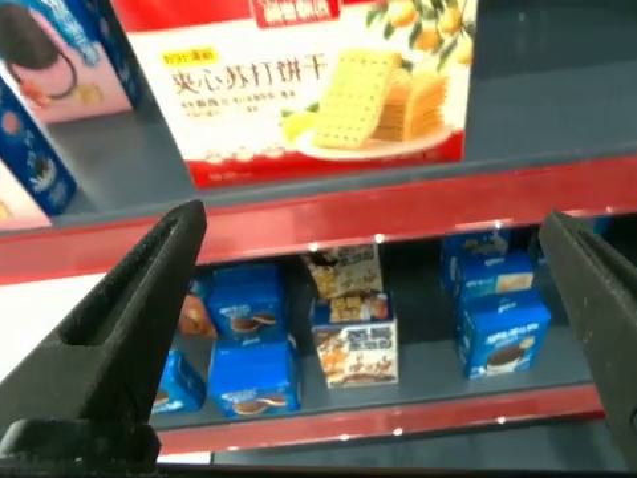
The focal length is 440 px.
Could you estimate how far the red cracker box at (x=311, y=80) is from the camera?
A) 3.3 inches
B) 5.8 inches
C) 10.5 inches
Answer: C)
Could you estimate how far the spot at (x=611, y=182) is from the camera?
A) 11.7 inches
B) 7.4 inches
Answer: A)
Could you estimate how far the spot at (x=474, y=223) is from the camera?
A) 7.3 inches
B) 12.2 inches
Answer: B)
